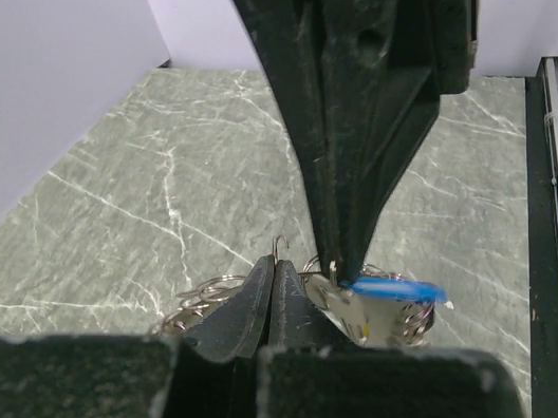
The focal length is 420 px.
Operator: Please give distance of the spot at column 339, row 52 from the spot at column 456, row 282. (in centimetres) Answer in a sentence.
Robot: distance from the spot at column 339, row 52 to the spot at column 456, row 282 is roughly 36.7 cm
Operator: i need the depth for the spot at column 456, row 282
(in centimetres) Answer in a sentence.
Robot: The range from the camera to the spot at column 456, row 282 is 41.6 cm.
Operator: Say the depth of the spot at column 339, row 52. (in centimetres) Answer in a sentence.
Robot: The spot at column 339, row 52 sits 11.0 cm from the camera.
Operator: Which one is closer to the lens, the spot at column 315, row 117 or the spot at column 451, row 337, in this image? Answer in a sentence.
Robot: Weighing the spot at column 315, row 117 against the spot at column 451, row 337 for camera distance, the nearer is the spot at column 315, row 117.
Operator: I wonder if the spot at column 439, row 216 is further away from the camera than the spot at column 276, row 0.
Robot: Yep
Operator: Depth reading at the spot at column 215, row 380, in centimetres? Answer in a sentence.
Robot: The spot at column 215, row 380 lies at roughly 4.4 cm from the camera.
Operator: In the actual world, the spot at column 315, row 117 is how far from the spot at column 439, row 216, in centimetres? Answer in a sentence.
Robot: Between the spot at column 315, row 117 and the spot at column 439, row 216, the distance is 39.7 cm.
